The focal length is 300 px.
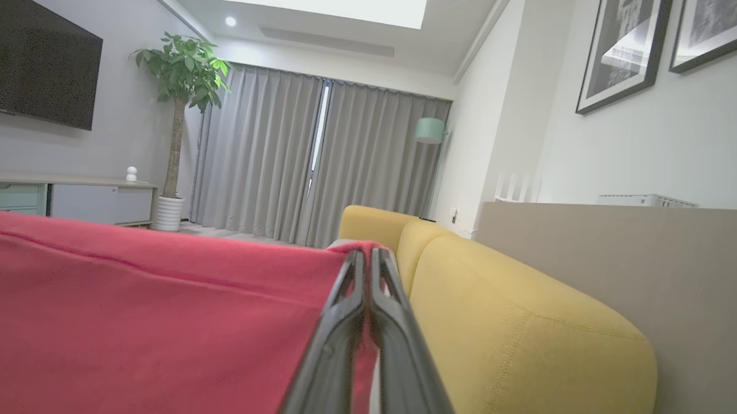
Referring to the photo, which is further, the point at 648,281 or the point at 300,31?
the point at 300,31

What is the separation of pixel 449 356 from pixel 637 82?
44.39 inches

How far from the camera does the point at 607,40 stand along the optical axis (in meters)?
1.285

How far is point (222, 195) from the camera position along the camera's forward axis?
3796 mm

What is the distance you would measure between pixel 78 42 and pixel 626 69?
10.565 ft

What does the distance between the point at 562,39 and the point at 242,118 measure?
10.835 ft

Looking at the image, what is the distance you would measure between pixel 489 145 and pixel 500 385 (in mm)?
1552

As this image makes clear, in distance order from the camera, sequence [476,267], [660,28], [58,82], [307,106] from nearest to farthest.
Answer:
[476,267]
[660,28]
[58,82]
[307,106]

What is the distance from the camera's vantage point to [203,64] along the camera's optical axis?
3003 millimetres

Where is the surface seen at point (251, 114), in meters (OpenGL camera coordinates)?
(-1.417, 1.114, -3.753)

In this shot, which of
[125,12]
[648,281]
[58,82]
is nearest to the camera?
[648,281]

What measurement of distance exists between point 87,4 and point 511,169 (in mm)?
3144

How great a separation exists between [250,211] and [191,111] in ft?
4.285

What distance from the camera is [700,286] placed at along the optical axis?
460 millimetres

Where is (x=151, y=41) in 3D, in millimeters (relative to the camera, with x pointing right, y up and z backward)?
(-2010, 1534, -2840)

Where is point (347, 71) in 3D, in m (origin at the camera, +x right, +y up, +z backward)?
(-0.241, 1.548, -3.618)

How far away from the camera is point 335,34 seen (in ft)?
10.607

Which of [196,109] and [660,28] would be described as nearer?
[660,28]

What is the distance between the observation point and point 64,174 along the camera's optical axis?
2223mm

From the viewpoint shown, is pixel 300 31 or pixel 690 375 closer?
pixel 690 375

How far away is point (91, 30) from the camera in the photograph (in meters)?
2.252

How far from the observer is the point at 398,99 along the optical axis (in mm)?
3633

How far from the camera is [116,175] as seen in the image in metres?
2.686
